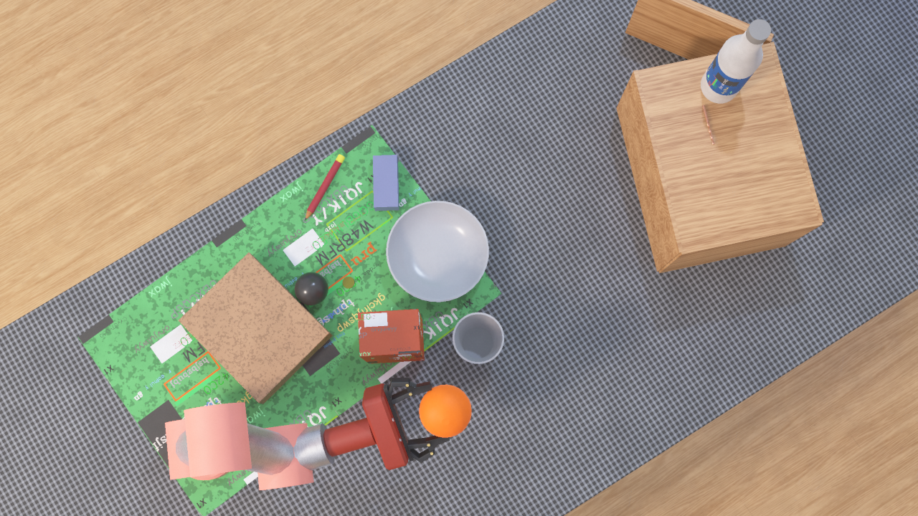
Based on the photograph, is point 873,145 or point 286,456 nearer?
point 286,456

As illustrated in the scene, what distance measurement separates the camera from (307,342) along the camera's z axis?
5.695 feet

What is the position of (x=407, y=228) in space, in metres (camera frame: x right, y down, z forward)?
(-0.089, -0.051, 1.795)

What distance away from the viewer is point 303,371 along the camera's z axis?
1774 mm

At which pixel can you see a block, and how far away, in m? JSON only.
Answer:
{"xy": [386, 183], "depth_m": 1.798}

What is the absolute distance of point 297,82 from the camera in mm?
2774

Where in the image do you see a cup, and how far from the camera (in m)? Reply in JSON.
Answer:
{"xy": [478, 337], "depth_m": 1.779}

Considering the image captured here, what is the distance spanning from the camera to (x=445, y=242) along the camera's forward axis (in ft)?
5.92

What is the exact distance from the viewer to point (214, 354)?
173.4cm

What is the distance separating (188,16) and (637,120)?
1.56 meters

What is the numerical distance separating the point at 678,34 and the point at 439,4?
1.15 meters

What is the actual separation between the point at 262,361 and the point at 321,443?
0.829ft

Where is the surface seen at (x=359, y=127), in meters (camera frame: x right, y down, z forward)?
(-0.175, -0.230, 1.847)

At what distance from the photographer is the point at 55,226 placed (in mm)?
2713

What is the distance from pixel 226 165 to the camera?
273.7cm

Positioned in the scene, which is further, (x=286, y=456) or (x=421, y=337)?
(x=421, y=337)

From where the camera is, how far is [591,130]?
6.048ft

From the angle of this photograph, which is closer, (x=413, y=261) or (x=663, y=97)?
(x=663, y=97)

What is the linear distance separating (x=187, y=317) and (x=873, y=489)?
176.5cm
